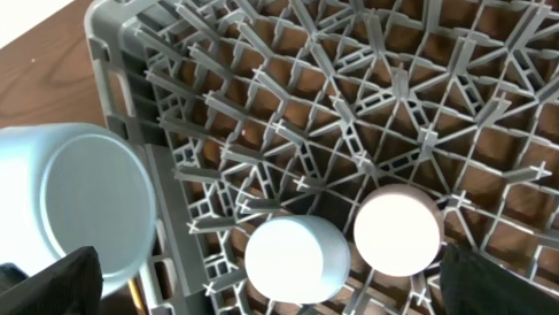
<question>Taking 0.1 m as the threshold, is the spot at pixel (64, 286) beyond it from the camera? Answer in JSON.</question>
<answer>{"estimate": false}</answer>
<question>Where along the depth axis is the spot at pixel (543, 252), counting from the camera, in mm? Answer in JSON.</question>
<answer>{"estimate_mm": 315}</answer>
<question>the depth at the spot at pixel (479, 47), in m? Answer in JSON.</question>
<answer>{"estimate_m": 0.341}</answer>
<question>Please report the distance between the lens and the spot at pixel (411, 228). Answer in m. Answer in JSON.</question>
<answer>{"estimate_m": 0.255}</answer>
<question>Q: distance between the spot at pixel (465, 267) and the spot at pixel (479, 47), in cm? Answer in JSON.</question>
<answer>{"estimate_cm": 31.1}</answer>
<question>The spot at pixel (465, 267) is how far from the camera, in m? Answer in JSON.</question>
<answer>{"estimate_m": 0.094}</answer>
